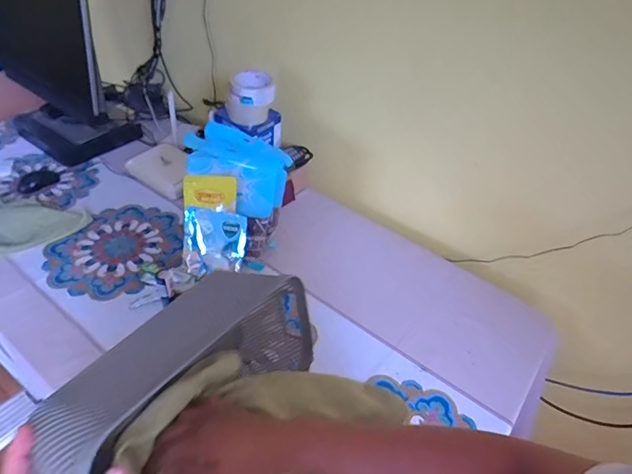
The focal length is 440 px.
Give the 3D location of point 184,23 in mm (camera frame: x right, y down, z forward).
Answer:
(-336, -551, 1147)

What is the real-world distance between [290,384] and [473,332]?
1.531 feet

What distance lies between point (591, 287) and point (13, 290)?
112.7 centimetres

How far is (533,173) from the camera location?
2.387 feet

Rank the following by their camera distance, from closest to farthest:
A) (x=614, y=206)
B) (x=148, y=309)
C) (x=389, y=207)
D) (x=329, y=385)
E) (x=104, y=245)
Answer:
(x=329, y=385)
(x=614, y=206)
(x=148, y=309)
(x=104, y=245)
(x=389, y=207)

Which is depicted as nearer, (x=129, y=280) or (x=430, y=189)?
(x=129, y=280)

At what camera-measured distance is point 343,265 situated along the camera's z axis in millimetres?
900

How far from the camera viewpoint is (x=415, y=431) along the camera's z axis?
382 millimetres

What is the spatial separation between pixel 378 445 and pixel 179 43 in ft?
3.754

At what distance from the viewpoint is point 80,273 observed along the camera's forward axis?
891 mm

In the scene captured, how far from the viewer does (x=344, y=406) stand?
19.22 inches

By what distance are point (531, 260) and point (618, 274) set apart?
6.27 inches

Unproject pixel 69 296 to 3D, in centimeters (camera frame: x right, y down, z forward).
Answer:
(-46.0, 11.2, 84.5)

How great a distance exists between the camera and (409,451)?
0.372m

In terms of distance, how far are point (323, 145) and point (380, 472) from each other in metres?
0.920

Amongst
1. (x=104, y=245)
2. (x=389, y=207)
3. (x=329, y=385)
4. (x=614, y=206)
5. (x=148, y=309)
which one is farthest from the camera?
(x=389, y=207)

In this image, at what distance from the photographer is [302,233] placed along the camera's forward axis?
3.300 ft

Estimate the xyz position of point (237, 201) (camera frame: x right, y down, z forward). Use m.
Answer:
(-0.151, -0.069, 0.860)

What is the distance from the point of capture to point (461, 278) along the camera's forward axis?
2.886 ft

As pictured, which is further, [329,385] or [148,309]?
[148,309]

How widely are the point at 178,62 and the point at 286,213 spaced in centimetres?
54.1

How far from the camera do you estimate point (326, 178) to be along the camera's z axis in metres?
1.233

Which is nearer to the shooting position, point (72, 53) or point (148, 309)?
point (148, 309)
